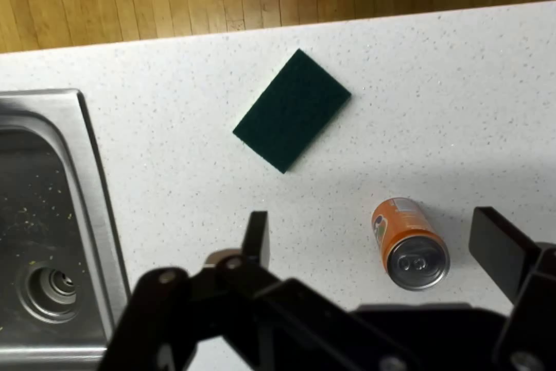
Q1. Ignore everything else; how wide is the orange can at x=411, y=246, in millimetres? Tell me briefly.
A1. Best guess: 53 mm.

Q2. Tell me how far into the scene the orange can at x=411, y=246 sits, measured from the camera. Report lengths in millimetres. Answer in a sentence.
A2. The depth is 323 mm.

